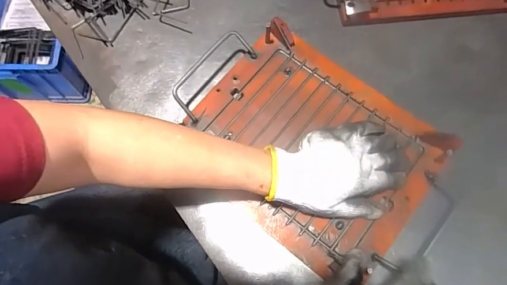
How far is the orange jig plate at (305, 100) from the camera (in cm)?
42.6
